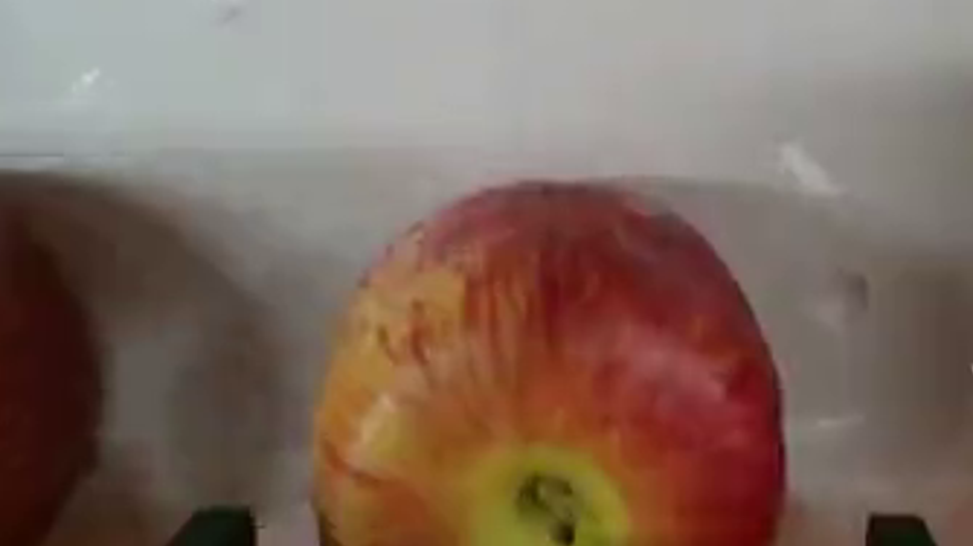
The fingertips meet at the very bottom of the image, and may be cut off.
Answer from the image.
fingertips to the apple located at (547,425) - left 0.0 inches, up 0.9 inches, back 0.7 inches
